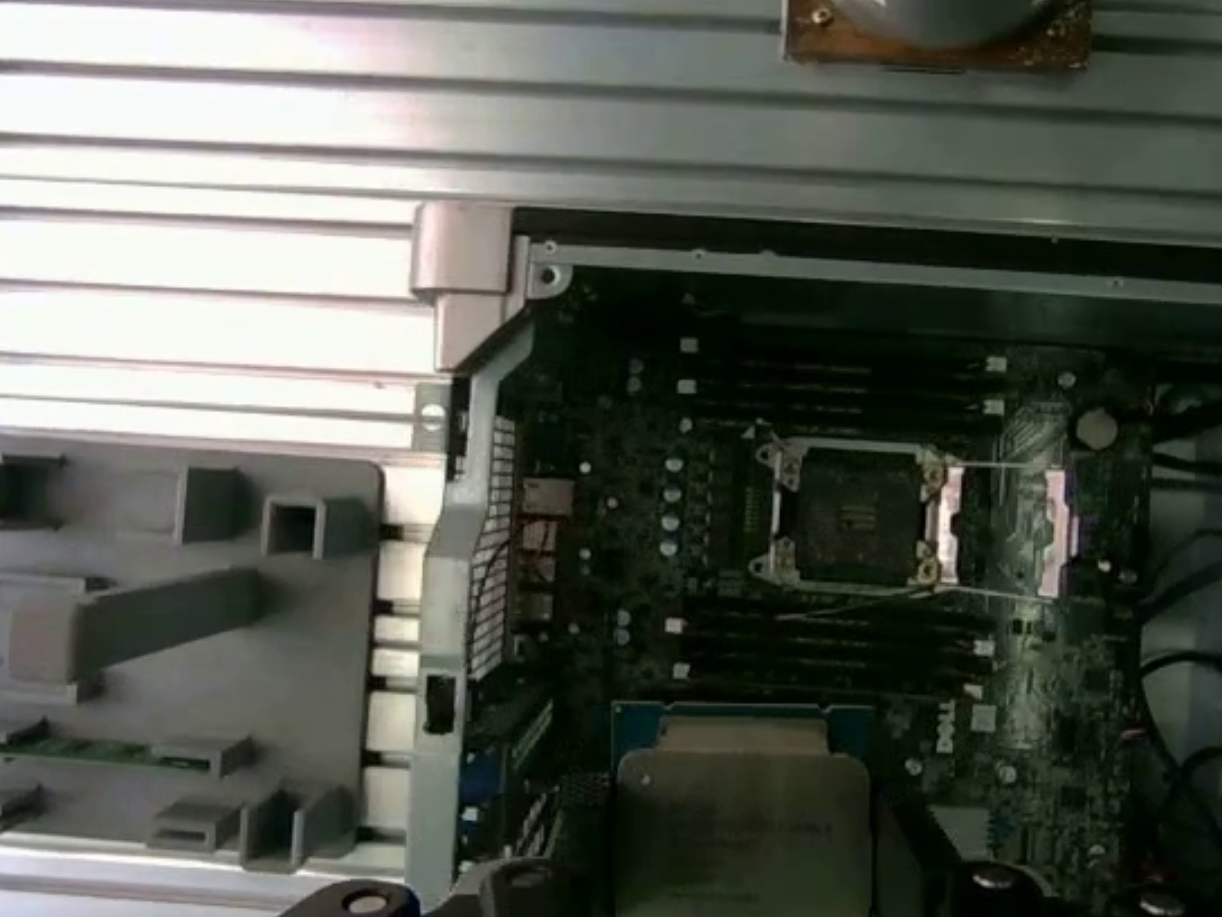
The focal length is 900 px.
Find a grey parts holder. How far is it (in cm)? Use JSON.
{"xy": [176, 598], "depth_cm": 39.8}
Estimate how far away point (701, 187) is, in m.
0.469
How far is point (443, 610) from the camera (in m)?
0.294
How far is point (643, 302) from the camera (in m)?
0.419
